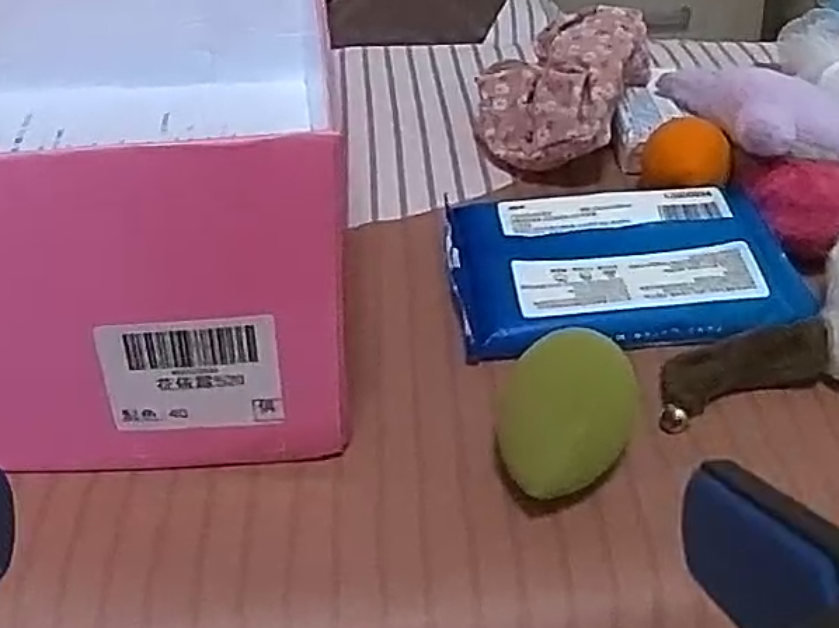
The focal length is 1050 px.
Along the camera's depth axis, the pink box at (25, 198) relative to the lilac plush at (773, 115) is closer.
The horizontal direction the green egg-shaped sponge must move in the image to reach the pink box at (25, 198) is left.
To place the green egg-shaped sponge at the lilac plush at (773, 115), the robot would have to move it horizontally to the right in the image.
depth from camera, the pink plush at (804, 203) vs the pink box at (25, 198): farther
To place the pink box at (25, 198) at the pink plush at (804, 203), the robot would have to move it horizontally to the right in the image.
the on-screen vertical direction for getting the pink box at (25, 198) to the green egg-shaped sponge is down
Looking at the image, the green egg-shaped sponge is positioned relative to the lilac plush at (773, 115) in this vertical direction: down.
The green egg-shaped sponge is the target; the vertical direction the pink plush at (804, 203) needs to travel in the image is down.
